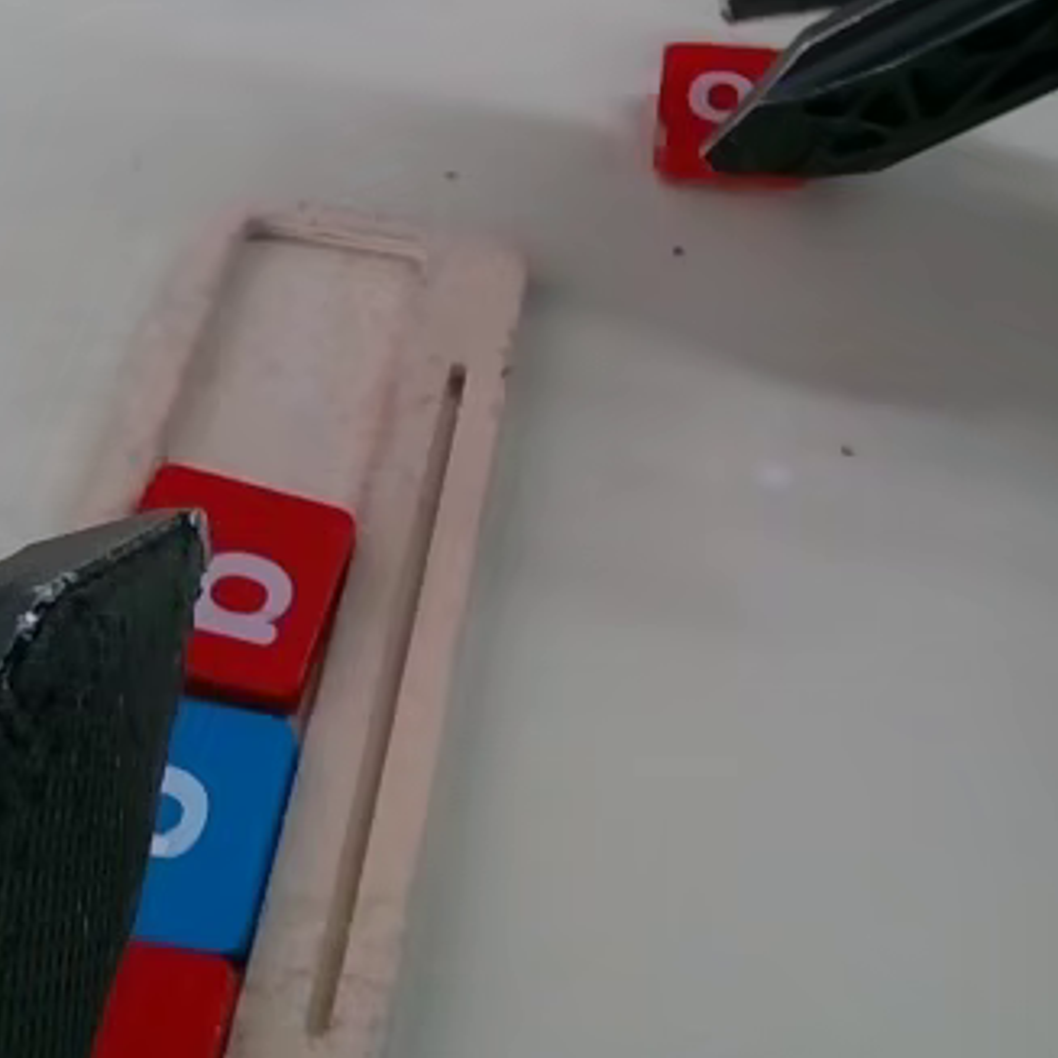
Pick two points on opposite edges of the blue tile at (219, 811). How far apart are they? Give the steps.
Real span ≈ 3.0 cm
Edges: (188, 950), (242, 710)
Span in the image = √((242 − 188)² + (950 − 710)²) = 246 px
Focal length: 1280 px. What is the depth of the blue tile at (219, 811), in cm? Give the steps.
Depth = focal length × real span / span in the image = 1280 × 3.0 / 246 = 15.6 cm
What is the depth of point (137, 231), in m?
0.226
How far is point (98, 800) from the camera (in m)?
0.079
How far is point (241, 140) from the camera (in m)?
0.242
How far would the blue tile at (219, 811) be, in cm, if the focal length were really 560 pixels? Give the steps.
Depth = focal length × real span / span in the image = 560 × 3.0 / 246 = 6.8 cm
